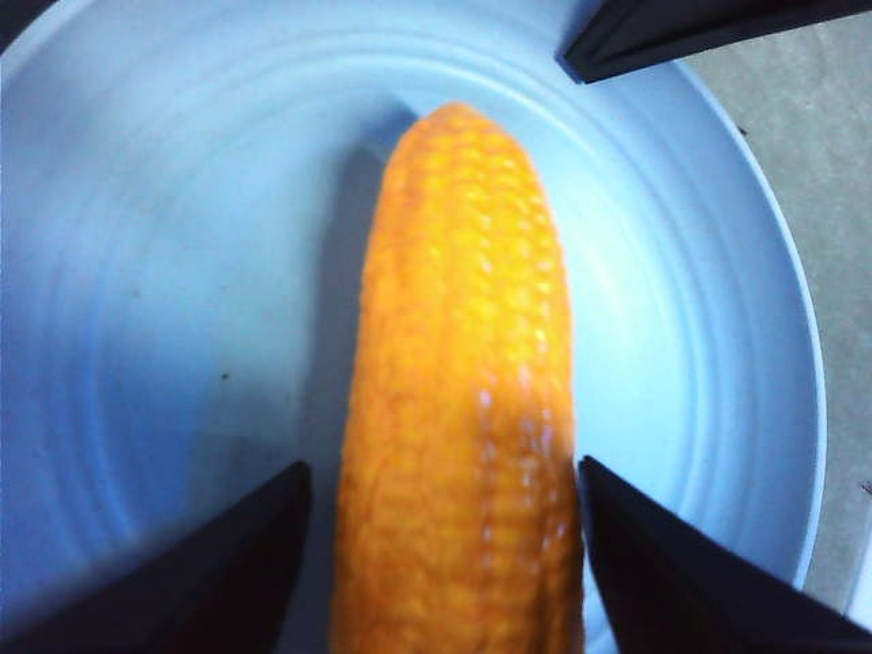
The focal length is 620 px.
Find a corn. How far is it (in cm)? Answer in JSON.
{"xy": [455, 383], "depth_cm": 11.1}
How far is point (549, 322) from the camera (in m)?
0.13
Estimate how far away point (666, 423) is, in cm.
18.7
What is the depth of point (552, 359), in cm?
12.3
